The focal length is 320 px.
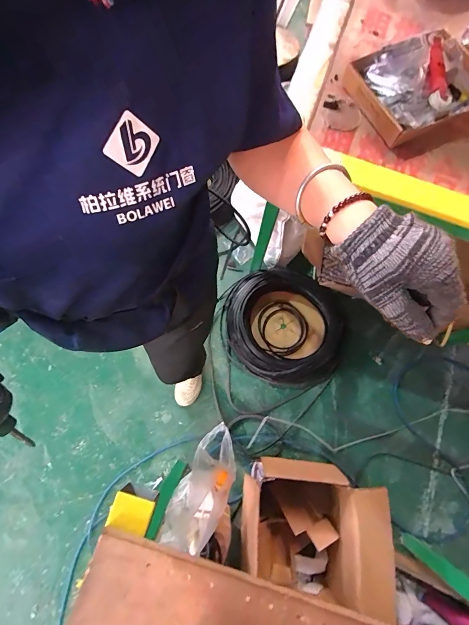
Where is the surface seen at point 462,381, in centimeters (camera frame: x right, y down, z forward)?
(88.9, 26.8, 122.9)

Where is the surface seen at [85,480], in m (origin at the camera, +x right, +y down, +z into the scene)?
(-0.530, 0.596, 1.119)

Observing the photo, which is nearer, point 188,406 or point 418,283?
point 418,283

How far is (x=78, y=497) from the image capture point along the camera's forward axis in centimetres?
110.2

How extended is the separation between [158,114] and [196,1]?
5.2 centimetres

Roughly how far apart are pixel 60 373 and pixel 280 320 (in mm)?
878

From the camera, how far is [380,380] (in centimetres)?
123.7

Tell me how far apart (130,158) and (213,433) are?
26.29 inches

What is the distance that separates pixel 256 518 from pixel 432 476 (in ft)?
2.361

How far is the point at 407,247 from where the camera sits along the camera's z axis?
0.781ft

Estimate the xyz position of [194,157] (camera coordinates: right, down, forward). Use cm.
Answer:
(-2.5, -9.8, 19.9)

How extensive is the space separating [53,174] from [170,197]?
0.066 metres

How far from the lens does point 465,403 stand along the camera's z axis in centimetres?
119.6

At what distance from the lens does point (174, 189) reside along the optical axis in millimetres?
202

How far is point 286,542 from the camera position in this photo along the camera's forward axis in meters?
1.009

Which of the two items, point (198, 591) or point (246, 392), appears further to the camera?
point (246, 392)

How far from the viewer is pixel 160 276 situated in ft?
1.102

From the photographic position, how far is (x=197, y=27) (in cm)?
15.7

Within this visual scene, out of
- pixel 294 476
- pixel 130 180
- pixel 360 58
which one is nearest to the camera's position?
pixel 130 180

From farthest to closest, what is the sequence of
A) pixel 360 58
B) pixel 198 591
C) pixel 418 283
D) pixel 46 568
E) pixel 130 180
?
pixel 46 568 → pixel 360 58 → pixel 198 591 → pixel 418 283 → pixel 130 180

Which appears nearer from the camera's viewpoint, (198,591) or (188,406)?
(198,591)

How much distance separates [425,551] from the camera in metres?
1.008

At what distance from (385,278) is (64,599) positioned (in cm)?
139.3
